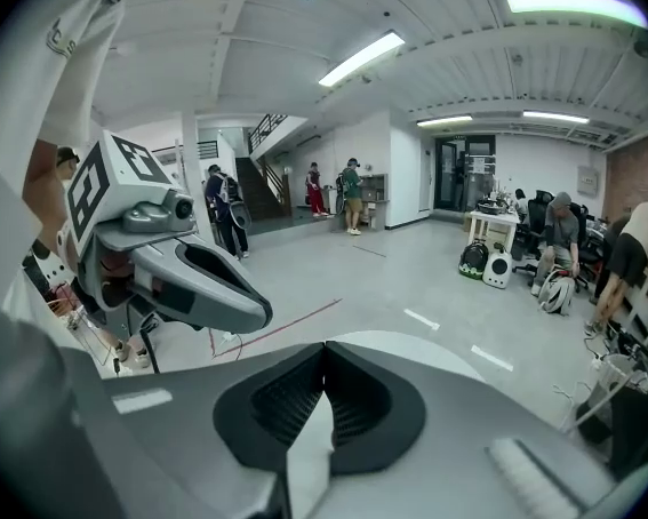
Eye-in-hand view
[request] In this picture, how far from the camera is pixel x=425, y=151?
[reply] About 396.4cm
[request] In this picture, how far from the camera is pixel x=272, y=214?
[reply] About 506.8cm
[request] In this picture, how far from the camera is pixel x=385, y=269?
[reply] About 213.1cm
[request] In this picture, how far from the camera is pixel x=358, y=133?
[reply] About 360.6cm
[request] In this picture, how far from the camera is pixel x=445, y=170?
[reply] About 435.6cm
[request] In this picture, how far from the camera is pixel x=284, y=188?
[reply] About 491.7cm
